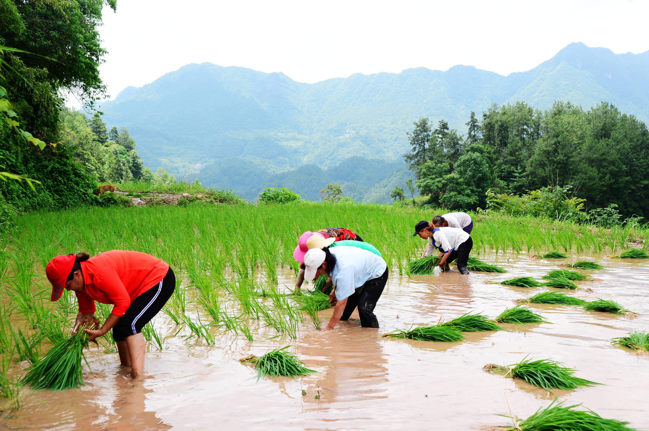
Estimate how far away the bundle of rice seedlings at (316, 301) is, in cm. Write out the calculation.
Endpoints: (299, 303), (328, 299)
Physical span ≈ 32.4 cm
Span in the image = √((328 − 299)² + (303 − 299)²) = 29 px
Focal length ≈ 390 px
Depth = focal length × physical span ÷ span in the image = 390 × 32.4 ÷ 29 = 435.7 cm
